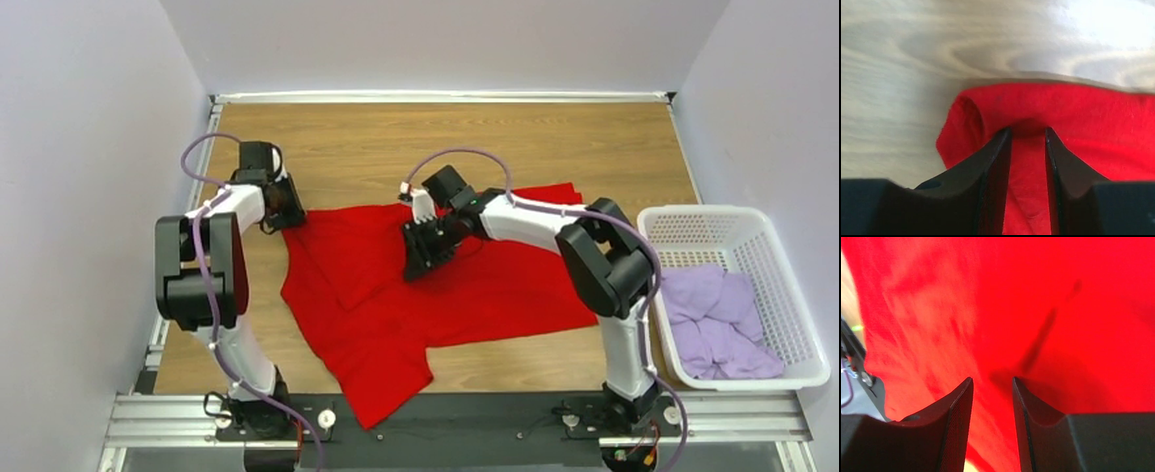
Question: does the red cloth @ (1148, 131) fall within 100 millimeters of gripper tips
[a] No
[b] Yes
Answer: b

